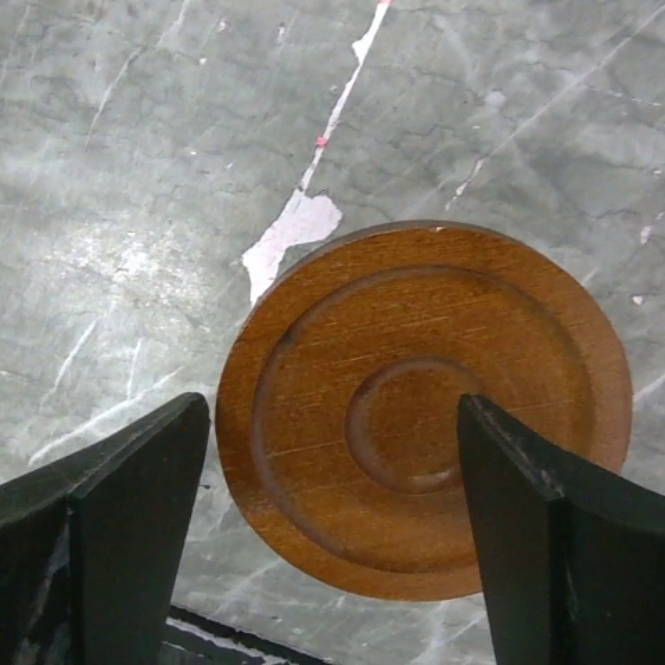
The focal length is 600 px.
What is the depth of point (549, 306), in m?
0.145
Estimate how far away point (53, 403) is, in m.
0.167
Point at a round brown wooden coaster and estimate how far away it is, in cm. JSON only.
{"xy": [427, 312], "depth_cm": 14.6}
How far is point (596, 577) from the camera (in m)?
0.064
